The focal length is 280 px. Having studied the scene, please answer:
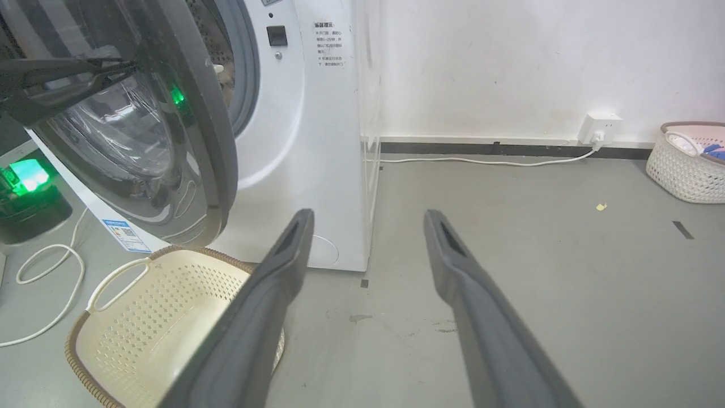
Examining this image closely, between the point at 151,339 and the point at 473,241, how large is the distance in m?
0.73

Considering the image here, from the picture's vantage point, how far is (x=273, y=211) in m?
0.51

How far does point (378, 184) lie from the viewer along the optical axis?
2.904ft

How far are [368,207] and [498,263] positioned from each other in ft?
1.14

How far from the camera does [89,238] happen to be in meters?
0.77

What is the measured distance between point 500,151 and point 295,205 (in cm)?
77.2

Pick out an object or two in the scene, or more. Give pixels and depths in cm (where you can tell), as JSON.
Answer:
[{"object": "white washing machine", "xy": [317, 142], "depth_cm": 40.1}, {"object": "wall socket", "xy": [600, 121], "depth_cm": 82.7}, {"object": "door", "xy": [212, 142]}]

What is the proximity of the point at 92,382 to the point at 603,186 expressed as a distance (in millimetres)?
1237

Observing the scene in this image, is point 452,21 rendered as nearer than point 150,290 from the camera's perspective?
No

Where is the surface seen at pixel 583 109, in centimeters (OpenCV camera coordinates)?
(70.3, -29.1, 84.7)

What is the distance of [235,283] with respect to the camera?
1.722 feet

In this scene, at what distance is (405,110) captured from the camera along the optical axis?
91.1cm

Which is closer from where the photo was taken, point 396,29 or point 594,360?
point 594,360

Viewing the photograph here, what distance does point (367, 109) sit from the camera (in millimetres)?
446

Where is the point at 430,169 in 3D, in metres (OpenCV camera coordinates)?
(0.236, -0.109, 0.935)

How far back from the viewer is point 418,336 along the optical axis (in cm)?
52.7

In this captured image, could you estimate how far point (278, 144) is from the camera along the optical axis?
43.2 centimetres

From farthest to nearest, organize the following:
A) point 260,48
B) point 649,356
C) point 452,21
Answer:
point 452,21 → point 649,356 → point 260,48
